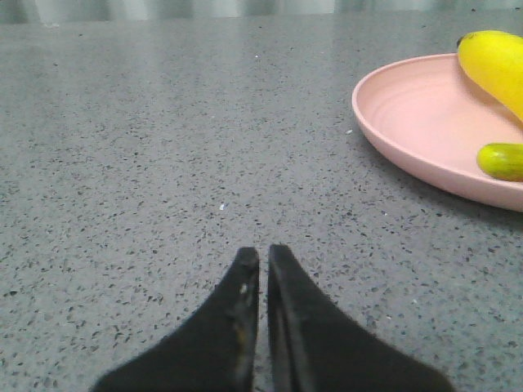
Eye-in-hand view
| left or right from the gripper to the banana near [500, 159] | right |
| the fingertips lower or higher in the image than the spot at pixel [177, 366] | higher |
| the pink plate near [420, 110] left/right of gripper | right |
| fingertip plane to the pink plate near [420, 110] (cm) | 19.9 |
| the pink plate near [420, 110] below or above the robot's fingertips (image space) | above |
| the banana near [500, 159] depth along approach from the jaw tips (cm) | 8.8 |
